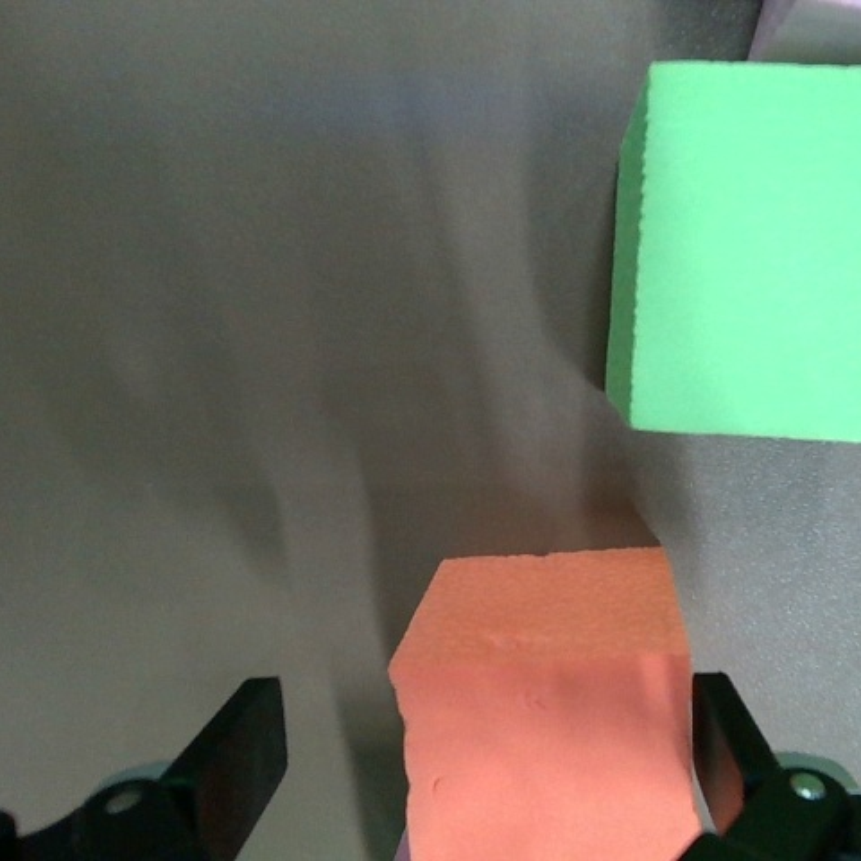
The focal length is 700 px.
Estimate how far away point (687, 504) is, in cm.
17.9
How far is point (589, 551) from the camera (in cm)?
18.1
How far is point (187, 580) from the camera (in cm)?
19.3
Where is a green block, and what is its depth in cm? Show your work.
Position in the image: (811, 216)
Edge pixels: (805, 438), (826, 66)
Span in the image = sqrt((826 - 805)**2 + (438 - 66)**2) = 373 px
Real span ~ 6.0 cm
Depth = focal length * real span / span in the image = 700 * 6.0 / 373 = 11.3 cm
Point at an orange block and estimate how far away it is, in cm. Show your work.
Position in the image: (540, 668)
Edge pixels: (405, 718), (689, 702)
Span in the image = sqrt((689 - 405)**2 + (718 - 702)**2) = 284 px
Real span ~ 5.4 cm
Depth = focal length * real span / span in the image = 700 * 5.4 / 284 = 13.3 cm
